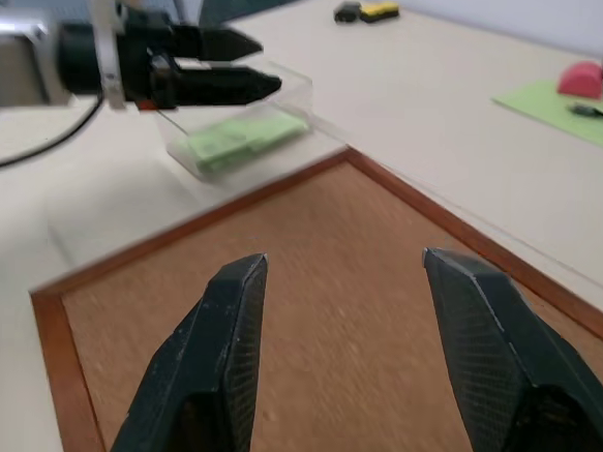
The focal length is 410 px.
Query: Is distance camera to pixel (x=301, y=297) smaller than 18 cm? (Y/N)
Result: N
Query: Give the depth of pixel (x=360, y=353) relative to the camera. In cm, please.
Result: 24.0 cm
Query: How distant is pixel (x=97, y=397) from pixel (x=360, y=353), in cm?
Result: 15.2 cm
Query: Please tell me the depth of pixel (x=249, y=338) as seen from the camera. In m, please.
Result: 0.076 m
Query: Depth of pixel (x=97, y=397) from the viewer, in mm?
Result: 230 mm
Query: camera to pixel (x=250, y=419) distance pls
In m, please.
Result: 0.075 m
